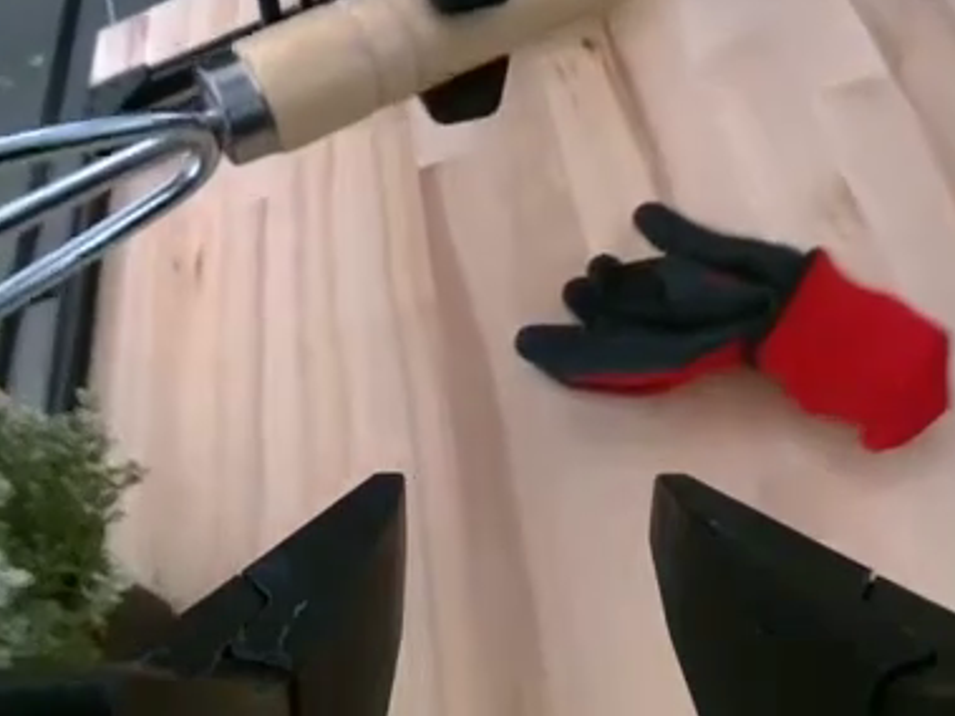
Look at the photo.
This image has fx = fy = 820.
Aim at the rake at [401, 28] image vertical direction = up
sideways move to the rake at [401, 28] (centimetres; positive means right) = -2
remaining end effector advance to the rake at [401, 28] (centimetres) = 4
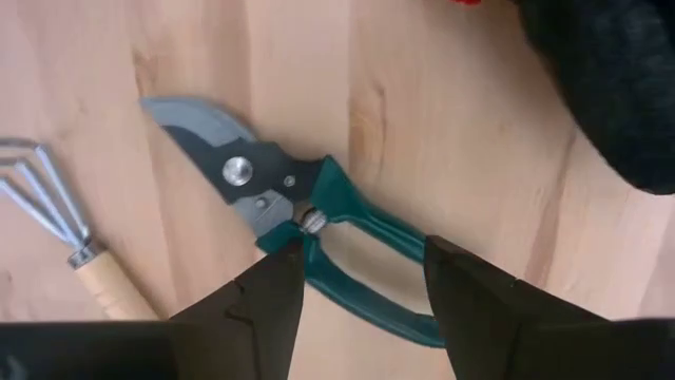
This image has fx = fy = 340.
sideways move to the pruning shears at [307, 226] (centimetres; positive means right) = -2
remaining end effector advance to the wooden-handled mini rake at [63, 226] (centimetres) = 6
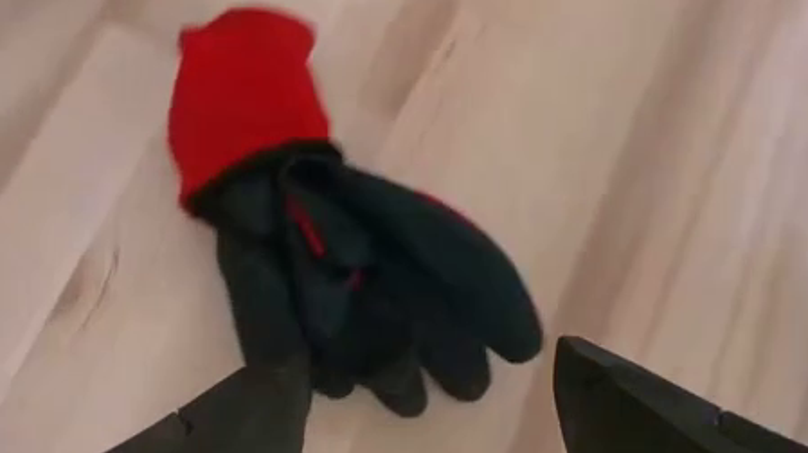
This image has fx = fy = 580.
sideways move to the black-and-red glove at [333, 259] (centimetres; positive means right) = -3
remaining end effector advance to the black-and-red glove at [333, 259] (centimetres) = 11
